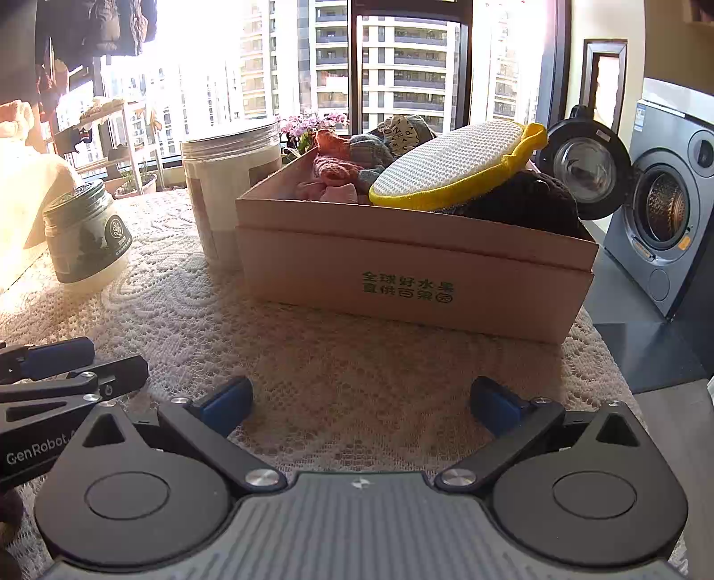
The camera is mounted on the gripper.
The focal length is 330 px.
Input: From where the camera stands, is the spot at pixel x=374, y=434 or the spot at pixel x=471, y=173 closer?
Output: the spot at pixel x=374, y=434
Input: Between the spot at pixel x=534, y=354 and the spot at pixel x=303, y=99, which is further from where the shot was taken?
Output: the spot at pixel x=303, y=99
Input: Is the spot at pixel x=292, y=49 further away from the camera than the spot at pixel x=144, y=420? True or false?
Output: true
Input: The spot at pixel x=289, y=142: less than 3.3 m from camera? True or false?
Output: true
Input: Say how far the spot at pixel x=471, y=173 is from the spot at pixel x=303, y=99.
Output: 2.057 m
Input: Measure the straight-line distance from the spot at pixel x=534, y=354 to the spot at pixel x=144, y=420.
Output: 0.197 m
